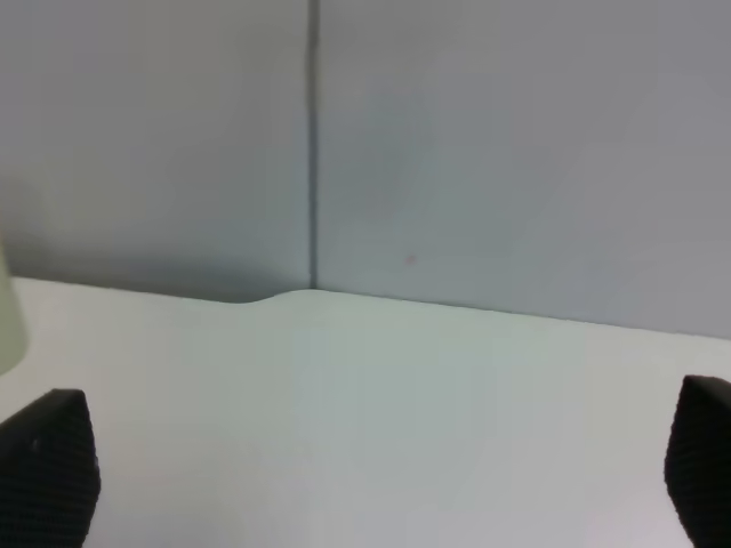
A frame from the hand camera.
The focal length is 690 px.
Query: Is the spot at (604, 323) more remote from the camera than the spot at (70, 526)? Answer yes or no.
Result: Yes.
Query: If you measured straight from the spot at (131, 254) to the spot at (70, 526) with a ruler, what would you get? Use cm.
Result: 49.8
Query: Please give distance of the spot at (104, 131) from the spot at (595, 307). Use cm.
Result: 39.2
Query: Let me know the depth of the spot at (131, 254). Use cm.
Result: 57.9
